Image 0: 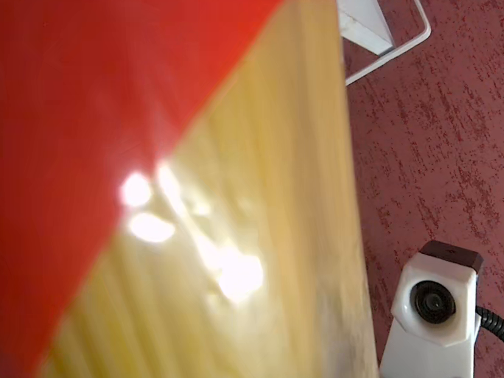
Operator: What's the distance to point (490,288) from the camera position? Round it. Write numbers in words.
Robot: Twenty-seven inches
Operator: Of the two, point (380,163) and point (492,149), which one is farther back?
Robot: Point (380,163)
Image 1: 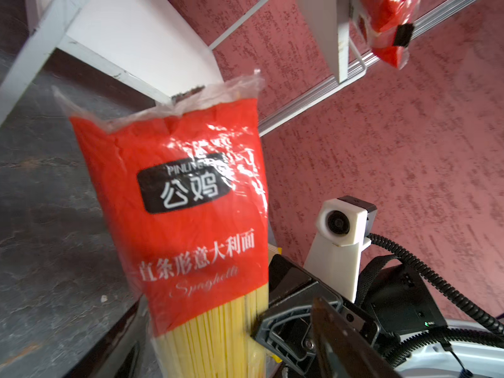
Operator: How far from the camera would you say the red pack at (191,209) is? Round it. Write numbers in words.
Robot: Four inches
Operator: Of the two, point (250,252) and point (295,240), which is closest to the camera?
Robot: Point (250,252)
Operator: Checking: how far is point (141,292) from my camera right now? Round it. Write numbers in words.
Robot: Four inches
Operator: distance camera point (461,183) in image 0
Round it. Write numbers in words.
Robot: Twenty-eight inches
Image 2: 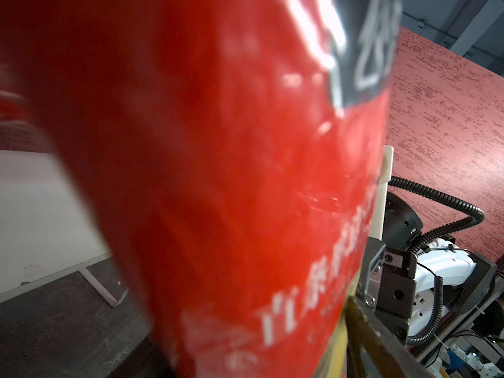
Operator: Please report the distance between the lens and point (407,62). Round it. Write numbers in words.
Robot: Twenty-six inches
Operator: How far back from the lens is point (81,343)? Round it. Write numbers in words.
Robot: Thirteen inches
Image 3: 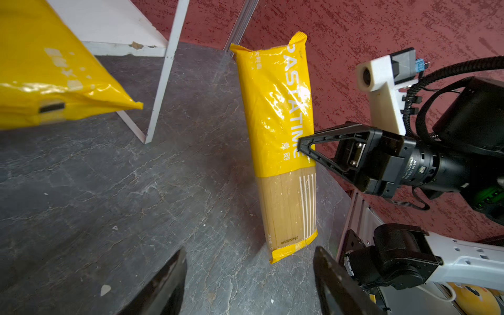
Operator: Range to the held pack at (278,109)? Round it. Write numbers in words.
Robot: Eight inches
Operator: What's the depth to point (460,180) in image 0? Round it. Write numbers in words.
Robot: Twenty-eight inches
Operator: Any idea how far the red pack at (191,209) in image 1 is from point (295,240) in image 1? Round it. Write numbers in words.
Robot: Thirty-one inches
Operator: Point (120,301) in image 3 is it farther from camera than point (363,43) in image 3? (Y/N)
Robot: N
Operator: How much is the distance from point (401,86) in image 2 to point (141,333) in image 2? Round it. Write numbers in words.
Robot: Thirty-seven inches
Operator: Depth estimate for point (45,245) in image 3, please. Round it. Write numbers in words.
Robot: Seven inches
